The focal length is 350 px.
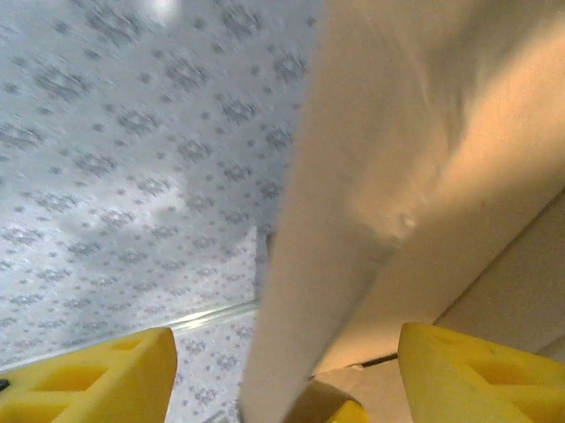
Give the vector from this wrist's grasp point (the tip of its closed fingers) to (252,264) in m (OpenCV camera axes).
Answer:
(-0.072, 0.087, 0.705)

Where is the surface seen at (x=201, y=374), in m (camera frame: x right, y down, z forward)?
(-0.196, 0.389, 0.821)

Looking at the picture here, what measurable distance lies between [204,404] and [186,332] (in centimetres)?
17.7

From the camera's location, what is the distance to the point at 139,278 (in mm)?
687

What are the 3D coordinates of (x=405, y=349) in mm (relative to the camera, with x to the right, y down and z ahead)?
(32, 36, 90)

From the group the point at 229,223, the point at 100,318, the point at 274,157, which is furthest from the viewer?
the point at 100,318

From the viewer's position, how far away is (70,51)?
1.119 ft

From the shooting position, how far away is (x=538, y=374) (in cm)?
6.6

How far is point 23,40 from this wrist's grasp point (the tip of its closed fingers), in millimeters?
389

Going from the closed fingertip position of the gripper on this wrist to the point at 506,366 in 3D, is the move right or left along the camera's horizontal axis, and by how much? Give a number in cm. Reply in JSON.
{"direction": "right", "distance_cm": 4.5}

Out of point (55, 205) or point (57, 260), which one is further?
point (57, 260)

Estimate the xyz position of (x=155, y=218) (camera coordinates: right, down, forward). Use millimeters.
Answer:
(-212, 12, 570)

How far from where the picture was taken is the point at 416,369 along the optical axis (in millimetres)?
83

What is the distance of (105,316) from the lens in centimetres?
75.5

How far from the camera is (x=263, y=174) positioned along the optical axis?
577 millimetres

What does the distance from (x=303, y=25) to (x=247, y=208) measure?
325 millimetres

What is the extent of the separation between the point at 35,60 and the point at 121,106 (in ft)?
0.29

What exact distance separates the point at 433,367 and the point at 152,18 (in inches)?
15.38

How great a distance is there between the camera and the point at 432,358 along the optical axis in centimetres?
7.5

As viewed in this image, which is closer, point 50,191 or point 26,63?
point 26,63

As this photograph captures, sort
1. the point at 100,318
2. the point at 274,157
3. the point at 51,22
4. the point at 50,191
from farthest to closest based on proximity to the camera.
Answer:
the point at 100,318
the point at 274,157
the point at 50,191
the point at 51,22

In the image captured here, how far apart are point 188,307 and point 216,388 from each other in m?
0.20

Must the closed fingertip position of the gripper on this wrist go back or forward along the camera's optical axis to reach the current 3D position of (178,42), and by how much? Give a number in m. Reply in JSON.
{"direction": "forward", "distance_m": 0.276}

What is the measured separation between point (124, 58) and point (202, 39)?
86 millimetres

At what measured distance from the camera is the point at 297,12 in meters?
0.39

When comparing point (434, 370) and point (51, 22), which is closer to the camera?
point (434, 370)

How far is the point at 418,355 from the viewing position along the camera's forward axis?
82mm
